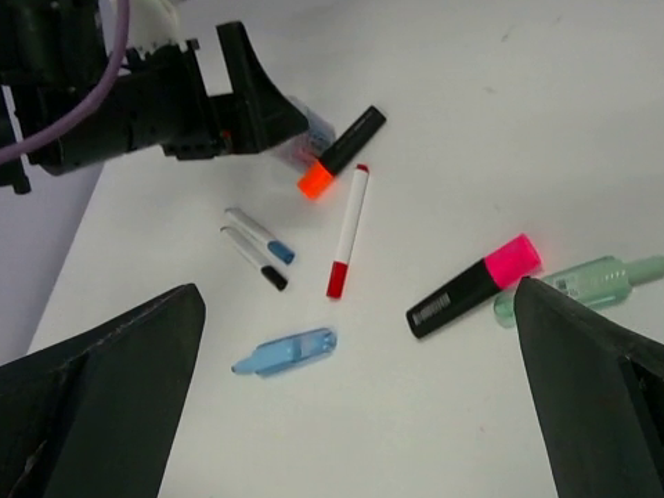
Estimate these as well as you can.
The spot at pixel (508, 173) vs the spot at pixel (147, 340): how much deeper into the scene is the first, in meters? 0.273 meters
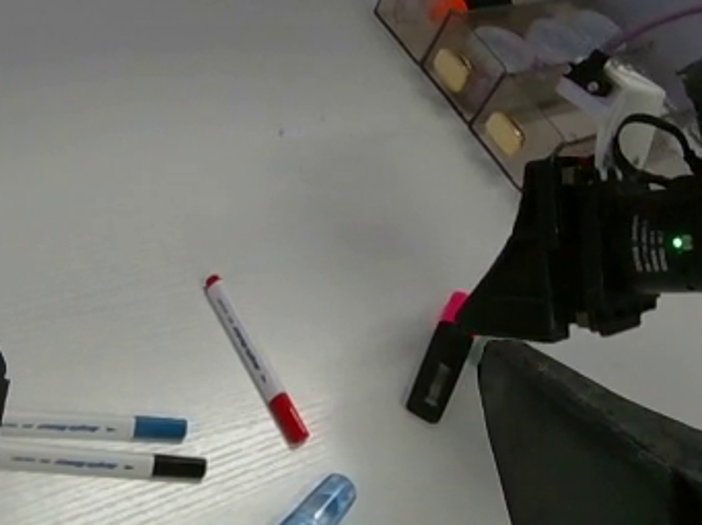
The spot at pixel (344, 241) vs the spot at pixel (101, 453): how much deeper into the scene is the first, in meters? 0.167 meters
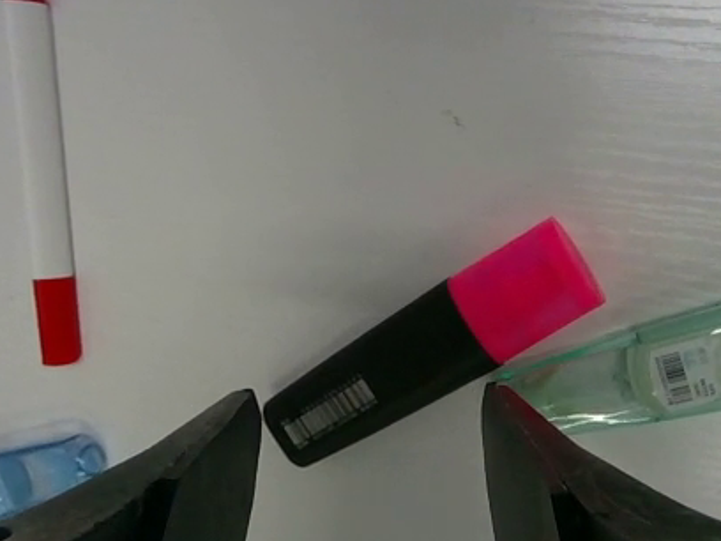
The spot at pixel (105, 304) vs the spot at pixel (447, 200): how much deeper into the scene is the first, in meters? 0.043 meters
